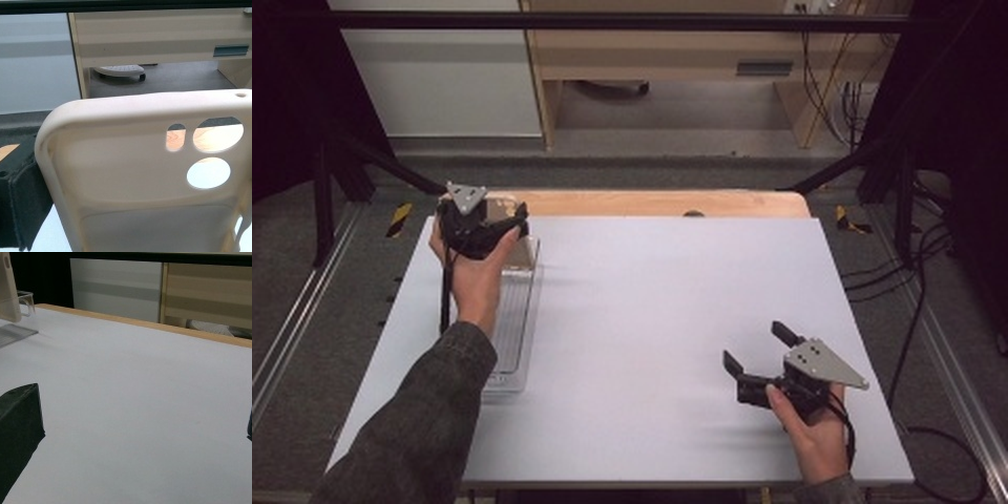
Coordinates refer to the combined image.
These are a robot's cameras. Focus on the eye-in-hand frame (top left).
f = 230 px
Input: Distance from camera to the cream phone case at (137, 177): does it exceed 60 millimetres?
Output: Yes
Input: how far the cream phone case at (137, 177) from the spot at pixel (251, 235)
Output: Approx. 211 millimetres
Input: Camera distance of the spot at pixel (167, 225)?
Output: Approx. 97 millimetres
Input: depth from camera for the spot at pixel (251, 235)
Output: Approx. 226 millimetres
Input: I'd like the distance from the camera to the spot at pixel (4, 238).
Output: Approx. 71 millimetres
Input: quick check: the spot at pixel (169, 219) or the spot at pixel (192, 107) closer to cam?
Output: The spot at pixel (192, 107)
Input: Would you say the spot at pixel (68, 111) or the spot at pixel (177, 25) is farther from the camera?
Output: The spot at pixel (177, 25)
